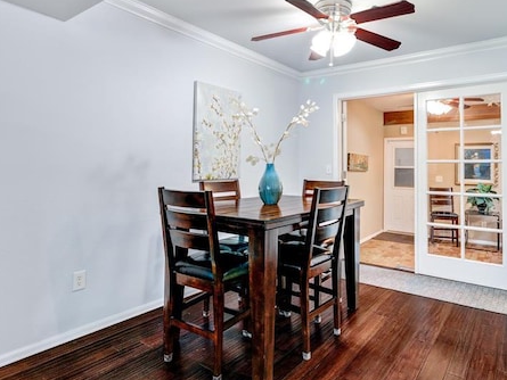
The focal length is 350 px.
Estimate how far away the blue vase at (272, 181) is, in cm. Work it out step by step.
Endpoints: (270, 162), (270, 205)
Physical size ≈ 29.6 cm
Apparent size = 205 - 162 = 43 px
Distance = focal length * physical size / apparent size = 350 * 29.6 / 43 = 240.9 cm
